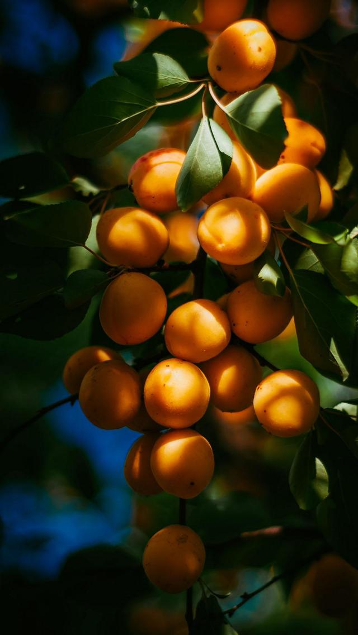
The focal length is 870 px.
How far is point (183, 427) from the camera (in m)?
0.48
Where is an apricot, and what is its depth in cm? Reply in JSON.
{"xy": [132, 309], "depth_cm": 46.4}
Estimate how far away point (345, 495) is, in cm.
52.2
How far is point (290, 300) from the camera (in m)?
0.48
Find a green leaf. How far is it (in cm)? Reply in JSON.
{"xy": [106, 117], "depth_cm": 47.1}
